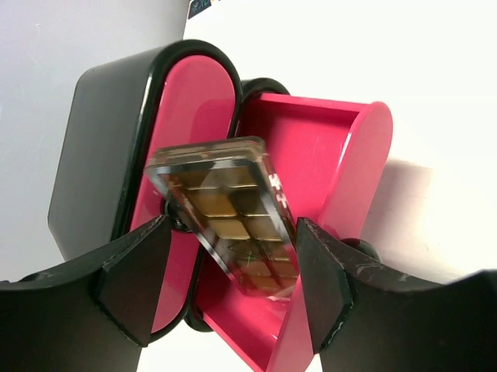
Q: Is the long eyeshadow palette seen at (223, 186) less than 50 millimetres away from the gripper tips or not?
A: Yes
